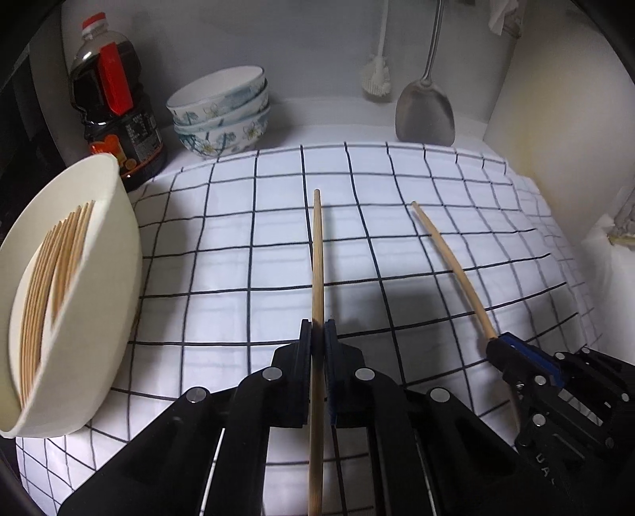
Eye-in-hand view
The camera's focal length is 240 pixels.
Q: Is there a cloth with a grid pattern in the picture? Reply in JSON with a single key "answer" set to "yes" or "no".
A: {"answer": "yes"}
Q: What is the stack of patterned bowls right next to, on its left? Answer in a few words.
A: A bottle of dark liquid
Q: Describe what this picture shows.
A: Black robot grippers hold wooden sticks above a white cloth with dark grid lines, with a white container of more sticks on the left and bowls, a bottle, a brush and a metal spatula at the back.
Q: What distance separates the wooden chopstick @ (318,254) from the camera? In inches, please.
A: 6.3 in
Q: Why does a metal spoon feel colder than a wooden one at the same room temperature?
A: Metal conducts heat away from your hand faster than wood does.
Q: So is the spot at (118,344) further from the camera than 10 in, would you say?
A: no
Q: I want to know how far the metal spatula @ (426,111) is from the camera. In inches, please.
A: 9.3 in
